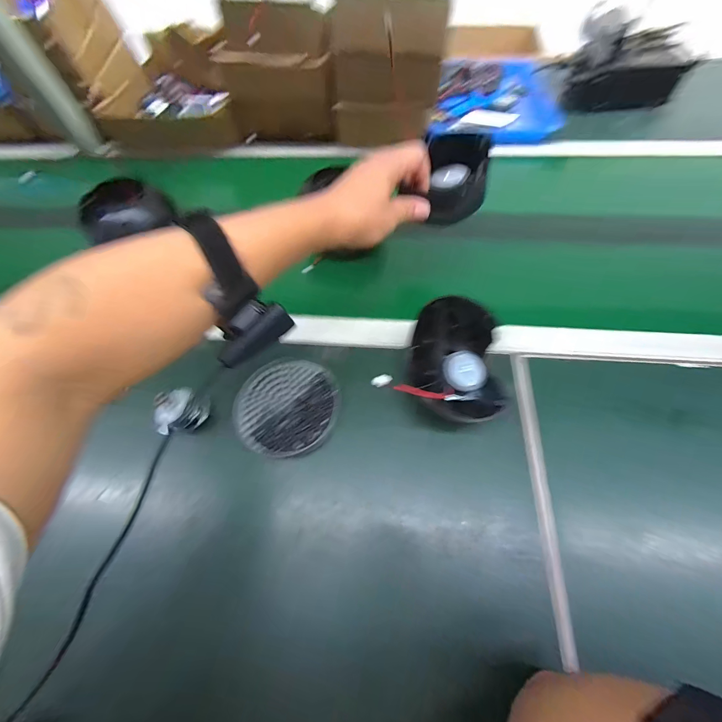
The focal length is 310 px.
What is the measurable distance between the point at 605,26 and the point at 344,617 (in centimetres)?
110.6

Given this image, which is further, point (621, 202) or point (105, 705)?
point (621, 202)

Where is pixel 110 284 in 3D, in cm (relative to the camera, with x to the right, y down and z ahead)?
(-14.7, -4.5, 18.1)

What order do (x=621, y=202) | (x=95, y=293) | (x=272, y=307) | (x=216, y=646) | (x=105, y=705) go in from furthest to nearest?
(x=621, y=202) > (x=216, y=646) > (x=105, y=705) > (x=272, y=307) > (x=95, y=293)

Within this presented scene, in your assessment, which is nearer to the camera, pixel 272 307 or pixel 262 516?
pixel 272 307

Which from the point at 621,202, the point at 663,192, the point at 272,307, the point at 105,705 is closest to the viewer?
the point at 272,307

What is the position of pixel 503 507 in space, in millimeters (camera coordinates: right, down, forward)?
(220, 226, 475)

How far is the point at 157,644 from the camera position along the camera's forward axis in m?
0.378

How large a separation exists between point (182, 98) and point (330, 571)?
98.8cm

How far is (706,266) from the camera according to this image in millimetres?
640

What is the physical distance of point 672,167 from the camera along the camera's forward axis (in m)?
0.673

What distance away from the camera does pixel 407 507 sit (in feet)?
1.747

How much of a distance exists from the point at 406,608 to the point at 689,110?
1927 millimetres

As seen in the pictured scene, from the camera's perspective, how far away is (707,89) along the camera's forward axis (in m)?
1.120

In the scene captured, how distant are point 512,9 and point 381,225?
2107mm

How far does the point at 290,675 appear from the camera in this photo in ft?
1.466

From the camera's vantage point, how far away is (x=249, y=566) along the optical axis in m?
0.470

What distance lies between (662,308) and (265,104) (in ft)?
3.198

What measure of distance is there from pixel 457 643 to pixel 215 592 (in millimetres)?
358

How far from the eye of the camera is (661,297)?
2.368ft

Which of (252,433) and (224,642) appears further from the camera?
(224,642)

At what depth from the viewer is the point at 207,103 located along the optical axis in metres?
0.685

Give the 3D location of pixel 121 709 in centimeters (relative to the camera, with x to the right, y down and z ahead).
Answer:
(-26.6, 38.8, 34.2)
